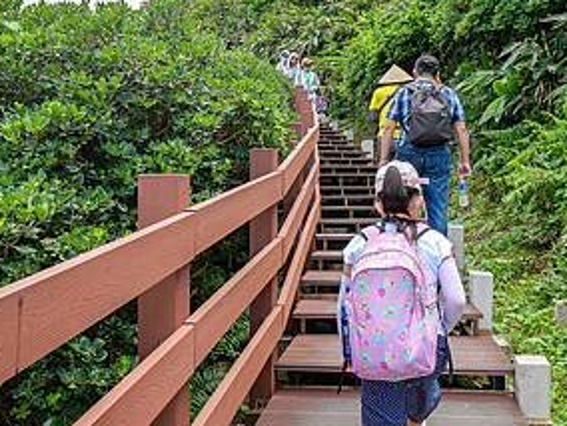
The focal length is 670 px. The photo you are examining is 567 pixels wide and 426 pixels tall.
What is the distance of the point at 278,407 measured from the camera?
140 inches

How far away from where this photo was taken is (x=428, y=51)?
32.0 ft

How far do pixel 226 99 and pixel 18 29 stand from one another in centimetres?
123

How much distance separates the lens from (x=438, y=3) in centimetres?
973

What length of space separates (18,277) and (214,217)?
2.42 ft

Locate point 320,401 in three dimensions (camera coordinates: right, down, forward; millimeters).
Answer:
(207, 1009, 3632)

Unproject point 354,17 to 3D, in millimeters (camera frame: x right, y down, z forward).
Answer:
(1907, -5190, 17658)

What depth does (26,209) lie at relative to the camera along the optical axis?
103 inches

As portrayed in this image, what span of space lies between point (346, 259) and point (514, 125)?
5.22 metres

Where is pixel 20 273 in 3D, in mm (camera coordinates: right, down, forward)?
(-948, 217, 2557)

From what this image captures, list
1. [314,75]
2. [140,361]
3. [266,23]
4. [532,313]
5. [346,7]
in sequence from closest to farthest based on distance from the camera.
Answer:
[140,361], [532,313], [314,75], [346,7], [266,23]

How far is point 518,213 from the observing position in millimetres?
6057

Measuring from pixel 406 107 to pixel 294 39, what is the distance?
1618 cm

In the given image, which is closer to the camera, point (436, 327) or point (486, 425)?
point (436, 327)

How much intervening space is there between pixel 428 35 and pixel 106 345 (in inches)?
320

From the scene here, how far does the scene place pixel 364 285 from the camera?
93.0 inches

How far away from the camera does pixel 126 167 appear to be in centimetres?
343

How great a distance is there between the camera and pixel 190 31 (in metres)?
5.62

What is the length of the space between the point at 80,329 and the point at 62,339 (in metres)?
0.08

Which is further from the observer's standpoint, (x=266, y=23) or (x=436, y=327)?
(x=266, y=23)

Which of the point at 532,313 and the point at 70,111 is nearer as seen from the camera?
the point at 70,111

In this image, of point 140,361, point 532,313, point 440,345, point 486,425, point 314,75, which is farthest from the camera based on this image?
point 314,75

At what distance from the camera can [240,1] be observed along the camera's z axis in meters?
27.4
